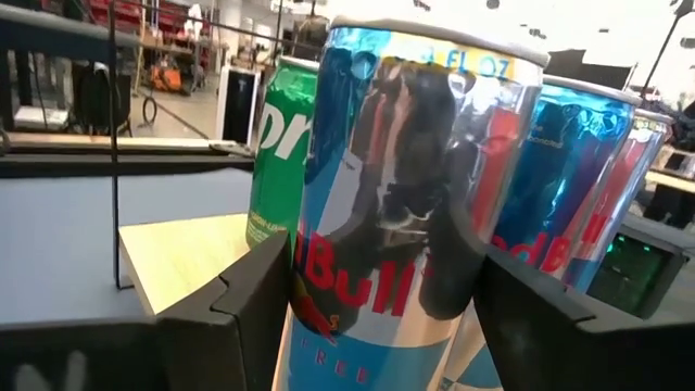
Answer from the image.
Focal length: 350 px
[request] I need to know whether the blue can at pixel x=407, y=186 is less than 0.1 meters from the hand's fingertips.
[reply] Yes.
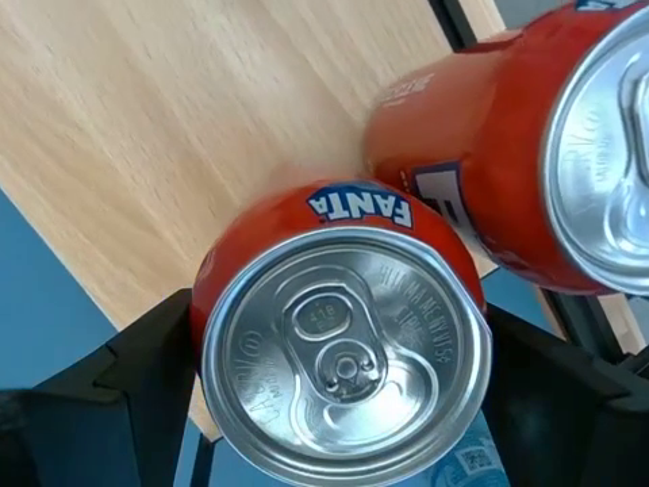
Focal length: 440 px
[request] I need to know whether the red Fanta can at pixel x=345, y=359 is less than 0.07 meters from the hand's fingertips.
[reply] Yes.
